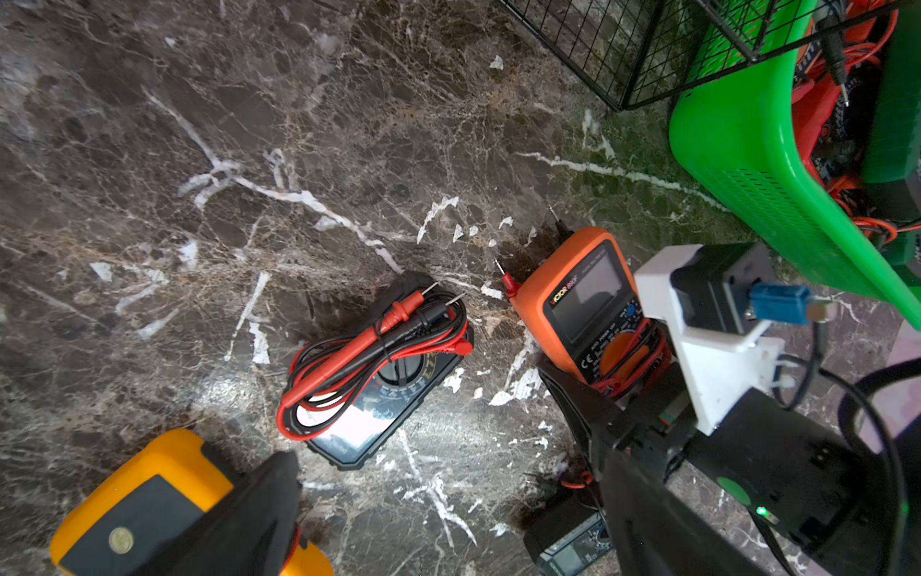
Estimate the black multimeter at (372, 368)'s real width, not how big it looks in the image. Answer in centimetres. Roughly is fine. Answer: Around 7 centimetres.
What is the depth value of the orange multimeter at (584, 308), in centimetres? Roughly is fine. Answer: Around 22 centimetres.
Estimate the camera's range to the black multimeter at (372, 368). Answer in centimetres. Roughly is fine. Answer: Around 18 centimetres.
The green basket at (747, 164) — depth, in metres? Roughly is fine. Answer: Around 0.23 metres.
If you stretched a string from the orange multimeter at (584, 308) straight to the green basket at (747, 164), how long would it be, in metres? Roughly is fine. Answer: Around 0.15 metres.
